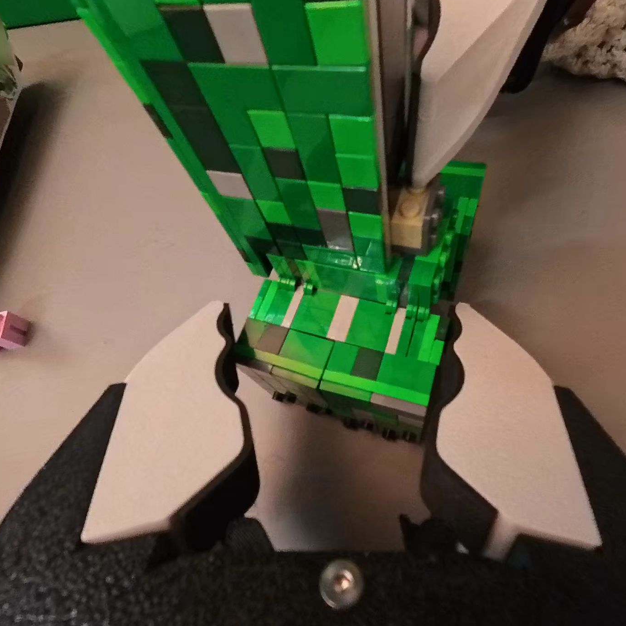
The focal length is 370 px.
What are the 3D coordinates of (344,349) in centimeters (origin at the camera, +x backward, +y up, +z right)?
(-11.2, -1.2, 1.0)

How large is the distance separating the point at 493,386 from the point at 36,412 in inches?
8.22

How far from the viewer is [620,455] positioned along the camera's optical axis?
0.218 feet

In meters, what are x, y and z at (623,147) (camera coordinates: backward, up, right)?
(-0.180, 0.084, 0.159)

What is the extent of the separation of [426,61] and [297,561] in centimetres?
10.4

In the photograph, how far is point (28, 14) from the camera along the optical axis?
382mm

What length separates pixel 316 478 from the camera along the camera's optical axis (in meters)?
0.14

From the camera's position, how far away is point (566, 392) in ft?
0.27

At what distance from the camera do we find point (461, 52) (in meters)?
0.08

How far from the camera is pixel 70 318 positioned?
21.2cm

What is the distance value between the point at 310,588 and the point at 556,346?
0.14 meters

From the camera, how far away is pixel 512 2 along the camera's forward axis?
81mm

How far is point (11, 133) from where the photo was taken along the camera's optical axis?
1.022 ft

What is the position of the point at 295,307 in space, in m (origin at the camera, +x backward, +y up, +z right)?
(-0.121, 0.001, -0.005)

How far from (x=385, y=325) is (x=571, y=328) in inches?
3.68

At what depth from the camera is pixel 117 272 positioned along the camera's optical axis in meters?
0.22
